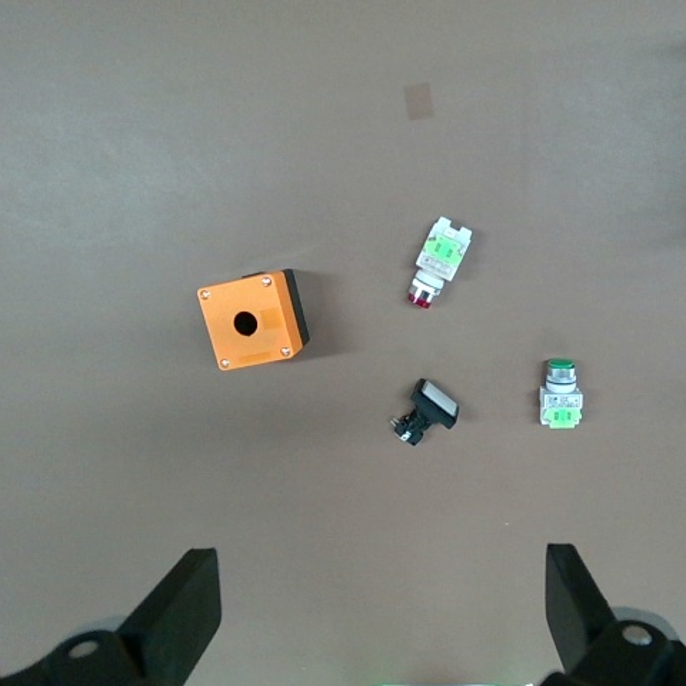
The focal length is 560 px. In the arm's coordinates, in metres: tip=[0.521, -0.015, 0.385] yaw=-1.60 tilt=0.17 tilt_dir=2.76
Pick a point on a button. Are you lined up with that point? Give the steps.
Button: pixel (438, 260)
Spot straight below the gripper: (434, 315)
Gap right in the image ~ 0.005 m
Gap up in the image ~ 0.055 m
Image right, in the arm's axes = (cos(yaw), sin(yaw)) = (cos(-1.60), sin(-1.60)) = (-0.029, -1.000)
Image up, in the arm's axes = (-sin(yaw), cos(yaw)) = (1.000, -0.029)
Move = gap right * image right + gap up * image up = 0.005 * (-0.029, -1.000) + 0.055 * (1.000, -0.029) = (0.055, -0.007) m
Target = tip + move = (0.521, -0.015) + (0.055, -0.007) = (0.576, -0.022) m
Length of the move = sqrt(0.055**2 + (-0.007)**2) = 0.055 m
Lined up (within 0.02 m)? 0.055 >= 0.02, so no
